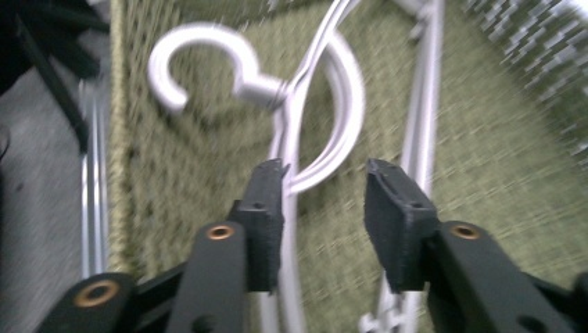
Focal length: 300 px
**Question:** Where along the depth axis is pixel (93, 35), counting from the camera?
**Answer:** Roughly 115.3 centimetres from the viewpoint.

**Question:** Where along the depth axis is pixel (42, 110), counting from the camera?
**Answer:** Roughly 114.1 centimetres from the viewpoint.

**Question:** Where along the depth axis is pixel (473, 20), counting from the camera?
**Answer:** Roughly 25.9 centimetres from the viewpoint.

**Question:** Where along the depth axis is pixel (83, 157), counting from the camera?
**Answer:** Roughly 103.3 centimetres from the viewpoint.

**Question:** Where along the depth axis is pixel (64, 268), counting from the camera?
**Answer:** Roughly 88.9 centimetres from the viewpoint.

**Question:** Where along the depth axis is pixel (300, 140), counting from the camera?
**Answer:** Roughly 24.2 centimetres from the viewpoint.

